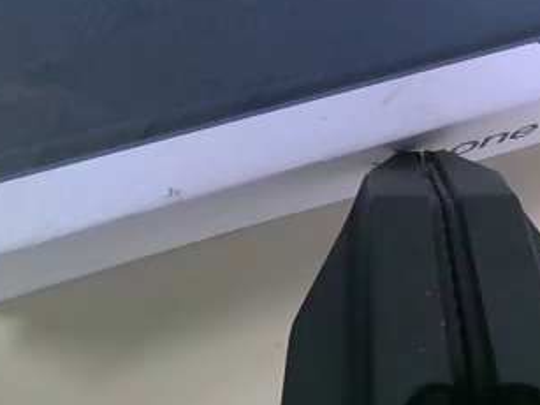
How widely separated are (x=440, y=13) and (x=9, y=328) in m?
0.093

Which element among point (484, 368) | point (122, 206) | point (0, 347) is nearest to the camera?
point (484, 368)

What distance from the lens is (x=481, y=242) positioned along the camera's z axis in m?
0.069

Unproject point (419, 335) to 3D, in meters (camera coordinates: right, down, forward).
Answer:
(0.013, 0.012, 0.062)

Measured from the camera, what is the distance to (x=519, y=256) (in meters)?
0.068

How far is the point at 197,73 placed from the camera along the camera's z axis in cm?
9.1

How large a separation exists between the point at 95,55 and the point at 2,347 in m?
0.065

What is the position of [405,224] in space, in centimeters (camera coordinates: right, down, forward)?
(1.4, 0.2, 7.2)

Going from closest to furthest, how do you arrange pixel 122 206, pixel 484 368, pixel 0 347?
pixel 484 368 < pixel 122 206 < pixel 0 347

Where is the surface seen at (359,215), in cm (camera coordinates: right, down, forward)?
(1.0, 0.1, 7.6)

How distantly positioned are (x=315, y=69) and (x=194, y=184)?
0.022 meters

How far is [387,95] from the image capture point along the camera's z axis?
3.53 inches

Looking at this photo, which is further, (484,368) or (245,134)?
(245,134)

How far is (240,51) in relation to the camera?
9.1cm

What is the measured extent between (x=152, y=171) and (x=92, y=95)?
0.013 m

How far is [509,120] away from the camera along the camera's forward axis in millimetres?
96

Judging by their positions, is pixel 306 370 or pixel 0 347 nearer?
pixel 306 370

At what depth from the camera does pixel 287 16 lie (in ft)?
0.302

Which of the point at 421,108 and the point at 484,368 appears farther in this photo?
the point at 421,108

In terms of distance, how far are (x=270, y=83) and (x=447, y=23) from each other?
0.026m

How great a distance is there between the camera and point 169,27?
3.62 inches

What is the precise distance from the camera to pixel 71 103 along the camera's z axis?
3.55 inches
